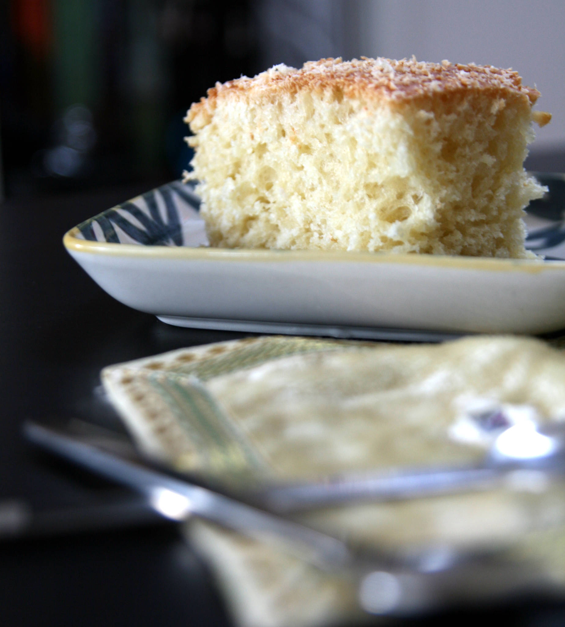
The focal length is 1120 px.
The estimated depth of the slice of brioche at pixel (368, 158) from the camera is twenty-six centimetres.
The longest measurement of the slice of brioche at pixel (368, 158) is around eight centimetres.
